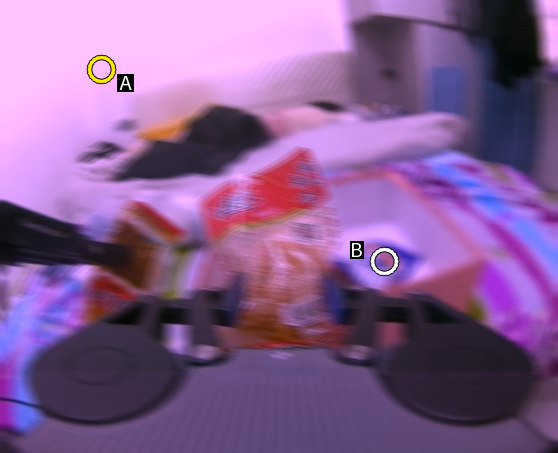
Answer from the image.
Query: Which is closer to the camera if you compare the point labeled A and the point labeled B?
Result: The point labeled B
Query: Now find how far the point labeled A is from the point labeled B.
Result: Approximately 239.4 centimetres
